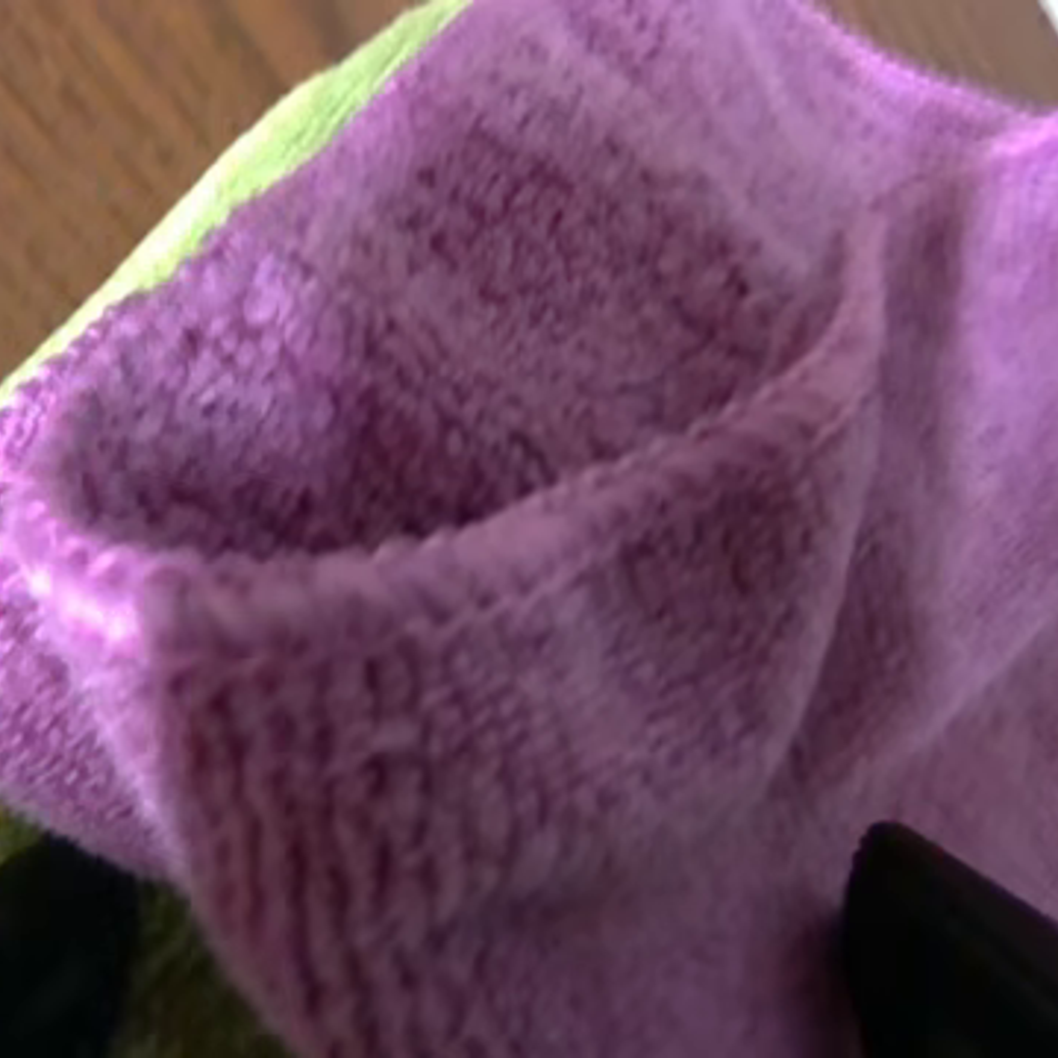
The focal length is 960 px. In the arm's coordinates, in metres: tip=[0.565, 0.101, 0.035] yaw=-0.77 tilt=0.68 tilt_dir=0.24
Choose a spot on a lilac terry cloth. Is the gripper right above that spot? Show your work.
Lilac terry cloth: at (633, 515)
Where the gripper would land: (354, 801)
Error right in the image ~ 0.002 m
Error up in the image ~ 0.033 m
Image right, in the arm's axes = (cos(yaw), sin(yaw)) = (cos(-0.77), sin(-0.77)) = (0.718, -0.696)
Image up, in the arm's axes = (-sin(yaw), cos(yaw)) = (0.696, 0.718)
Move = error right * image right + error up * image up = 0.002 * (0.718, -0.696) + 0.033 * (0.696, 0.718) = (0.024, 0.022) m
Goal = tip + move = (0.565, 0.101) + (0.024, 0.022) = (0.589, 0.123) m
Distance to move = sqrt(0.024**2 + 0.022**2) = 0.033 m
Lined up (within 0.02 m)? 0.033 >= 0.02, so no
